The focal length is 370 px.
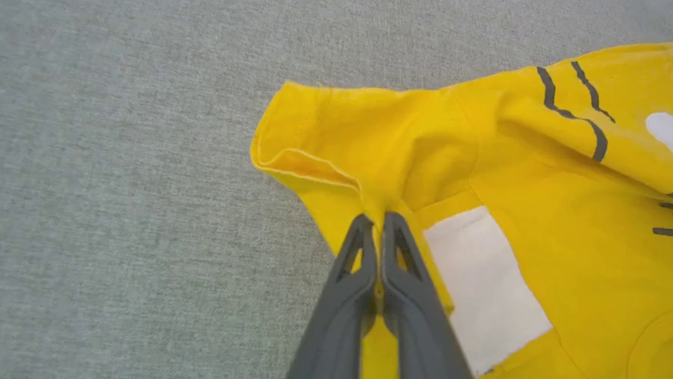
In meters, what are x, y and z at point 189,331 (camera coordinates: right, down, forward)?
(-0.049, 0.048, 0.137)

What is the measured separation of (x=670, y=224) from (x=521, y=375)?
126 millimetres

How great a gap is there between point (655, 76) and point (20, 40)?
0.332 m

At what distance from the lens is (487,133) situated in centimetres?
16.0

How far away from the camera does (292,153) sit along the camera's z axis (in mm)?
133

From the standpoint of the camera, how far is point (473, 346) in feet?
0.464

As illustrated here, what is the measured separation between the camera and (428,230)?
0.495ft

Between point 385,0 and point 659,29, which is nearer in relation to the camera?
point 385,0

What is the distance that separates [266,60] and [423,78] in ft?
0.246

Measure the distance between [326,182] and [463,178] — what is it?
0.070 m

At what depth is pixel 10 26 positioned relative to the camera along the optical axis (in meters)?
0.161

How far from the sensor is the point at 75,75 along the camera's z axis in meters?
0.156

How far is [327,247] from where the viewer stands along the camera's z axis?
15.0 centimetres

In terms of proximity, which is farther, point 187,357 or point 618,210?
point 618,210

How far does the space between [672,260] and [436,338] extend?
0.191 m

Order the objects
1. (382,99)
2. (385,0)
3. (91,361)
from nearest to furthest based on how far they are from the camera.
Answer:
(91,361), (382,99), (385,0)

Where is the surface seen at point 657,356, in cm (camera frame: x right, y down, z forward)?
(14.7, 7.8, 15.1)

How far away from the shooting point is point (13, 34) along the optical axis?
0.160 m

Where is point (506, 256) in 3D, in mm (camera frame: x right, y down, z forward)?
(73, 29, 153)

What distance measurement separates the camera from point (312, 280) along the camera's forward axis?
146 millimetres

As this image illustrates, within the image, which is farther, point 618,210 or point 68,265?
point 618,210

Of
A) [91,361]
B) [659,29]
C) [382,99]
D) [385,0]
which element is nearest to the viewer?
[91,361]

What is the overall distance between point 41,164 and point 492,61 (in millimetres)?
207
